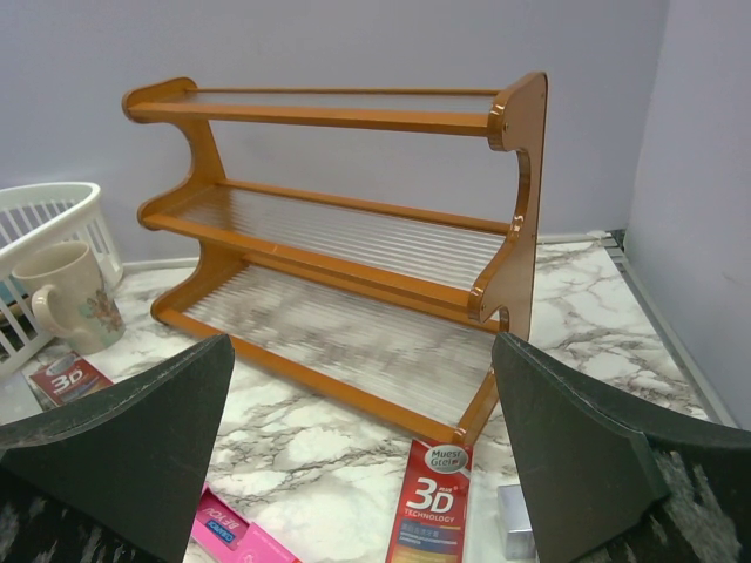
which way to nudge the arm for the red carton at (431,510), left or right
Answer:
right
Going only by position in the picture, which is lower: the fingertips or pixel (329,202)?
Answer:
the fingertips
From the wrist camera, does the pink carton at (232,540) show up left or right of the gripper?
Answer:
left
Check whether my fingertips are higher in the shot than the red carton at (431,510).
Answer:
yes
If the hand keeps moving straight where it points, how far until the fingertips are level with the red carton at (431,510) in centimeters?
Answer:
1.5
